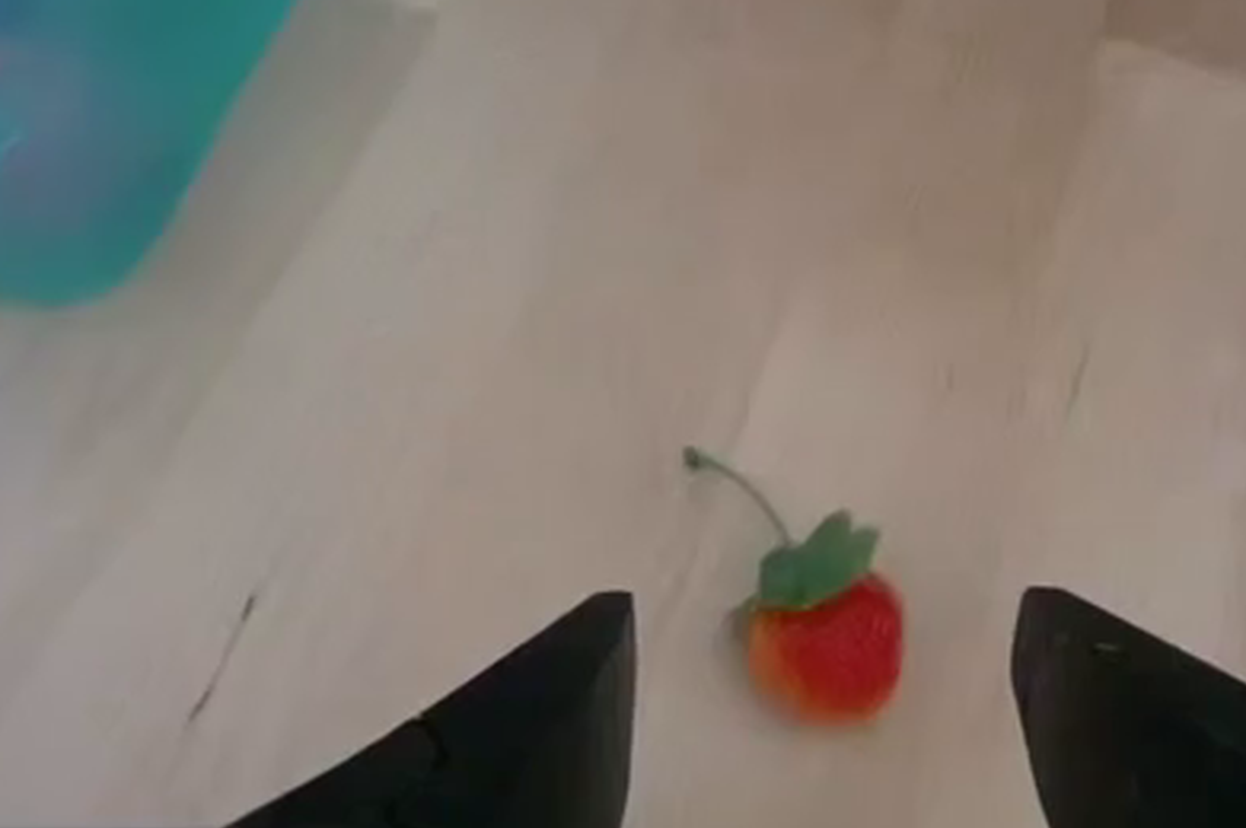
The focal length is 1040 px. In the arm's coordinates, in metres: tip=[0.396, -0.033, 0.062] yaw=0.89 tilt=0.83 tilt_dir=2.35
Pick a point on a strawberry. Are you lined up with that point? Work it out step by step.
Strawberry: at (820, 616)
Where the gripper would land if lowered vertically: (724, 758)
Gap right in the image ≈ 0.016 m
Gap up in the image ≈ 0.022 m
Image right, in the arm's axes = (cos(yaw), sin(yaw)) = (cos(0.89), sin(0.89)) = (0.629, 0.777)
Image up, in the arm's axes = (-sin(yaw), cos(yaw)) = (-0.777, 0.629)
Move = gap right · image right + gap up · image up = 0.016 · (0.629, 0.777) + 0.022 · (-0.777, 0.629) = (-0.007, 0.026) m
New position = tip + move = (0.396, -0.033) + (-0.007, 0.026) = (0.389, -0.007) m
Length of the move = √((-0.007)² + 0.026²) = 0.027 m
Lined up (within 0.02 m)? 0.027 ≥ 0.02, so no
